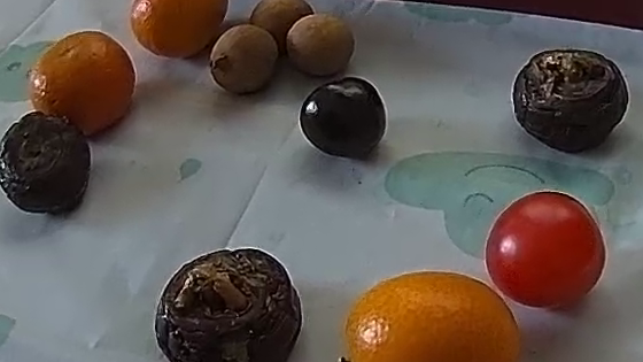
Operator: Taking x to grow rightward, would the offset dx = x_centre - x_object for the cherry tomato @ (541, 241) be positive or negative?
(1) positive (2) negative
Robot: 2
Operator: The arm nudges the cherry tomato @ (541, 241) directly toward the small orange @ (433, 345). In which image direction does the cherry tomato @ (541, 241) move, right or left?
(1) right (2) left
Robot: 2
